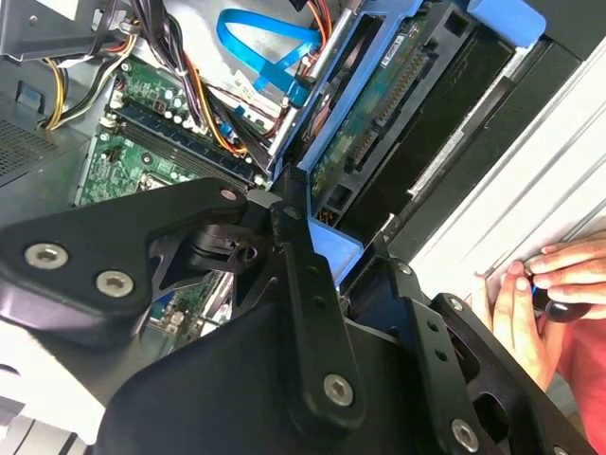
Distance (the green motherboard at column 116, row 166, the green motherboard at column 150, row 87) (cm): 9.0
